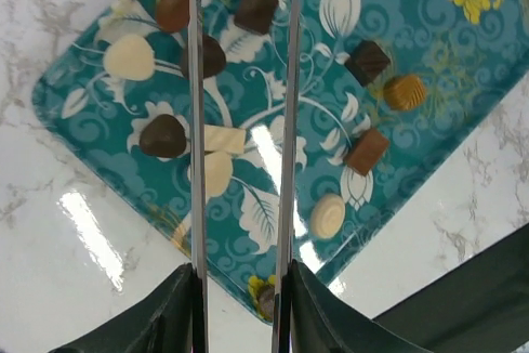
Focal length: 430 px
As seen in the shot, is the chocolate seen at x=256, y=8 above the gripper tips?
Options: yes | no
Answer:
yes
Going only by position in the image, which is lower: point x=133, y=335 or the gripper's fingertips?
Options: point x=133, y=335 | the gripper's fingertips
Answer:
point x=133, y=335
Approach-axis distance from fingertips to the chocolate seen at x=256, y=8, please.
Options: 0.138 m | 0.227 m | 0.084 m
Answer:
0.227 m
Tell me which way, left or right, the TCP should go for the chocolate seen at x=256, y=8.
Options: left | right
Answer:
right
